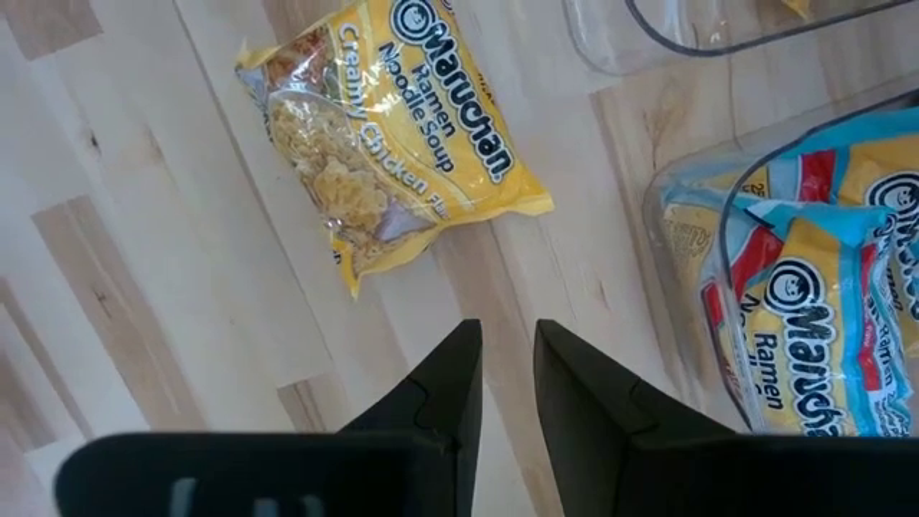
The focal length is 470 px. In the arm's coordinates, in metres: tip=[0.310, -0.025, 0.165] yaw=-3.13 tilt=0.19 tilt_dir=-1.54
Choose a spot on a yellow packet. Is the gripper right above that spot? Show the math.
Yellow packet: at (384, 122)
Going straight down, the gripper lands at: (482, 243)
Gap right in the picture ~ -0.052 m
Gap up in the picture ~ 0.067 m
Picture right, in the arm's axes = (cos(yaw), sin(yaw)) = (cos(-3.13), sin(-3.13)) = (-1.000, -0.012)
Picture up, in the arm's axes = (-sin(yaw), cos(yaw)) = (0.012, -1.000)
Move = gap right * picture right + gap up * picture up = -0.052 * (-1.000, -0.012) + 0.067 * (0.012, -1.000) = (0.053, -0.066) m
Goal = tip + move = (0.310, -0.025) + (0.053, -0.066) = (0.363, -0.091) m
Distance to move = sqrt(0.053**2 + (-0.066)**2) = 0.085 m
Lined up (within 0.02 m)? 0.085 >= 0.02, so no
